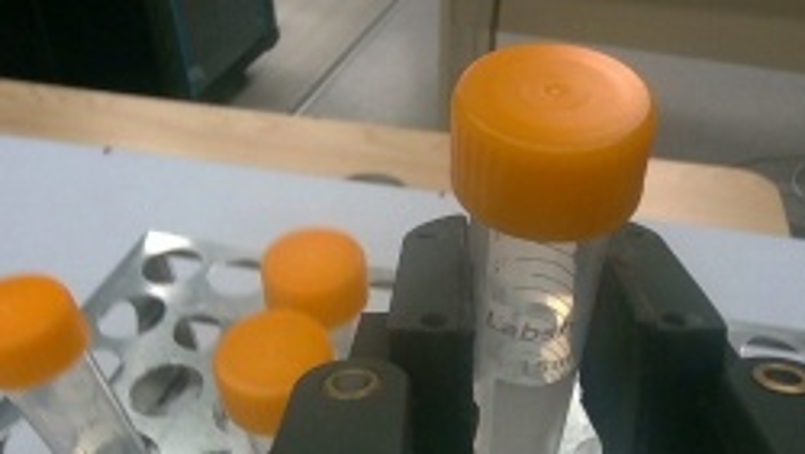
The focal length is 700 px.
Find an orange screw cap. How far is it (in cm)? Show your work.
Position in the image: (275, 346)
Opposite edges: (227, 413), (303, 313)
Apparent size = √((303 − 227)² + (413 − 313)²) = 126 px
Physical size ≈ 2.1 cm
Distance = focal length × physical size ÷ apparent size = 700 × 2.1 ÷ 126 = 11.7 cm
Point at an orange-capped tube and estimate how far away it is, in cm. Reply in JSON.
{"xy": [14, 326], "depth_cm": 12.4}
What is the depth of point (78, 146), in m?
0.41
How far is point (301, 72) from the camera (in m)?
2.07
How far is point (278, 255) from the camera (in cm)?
14.0
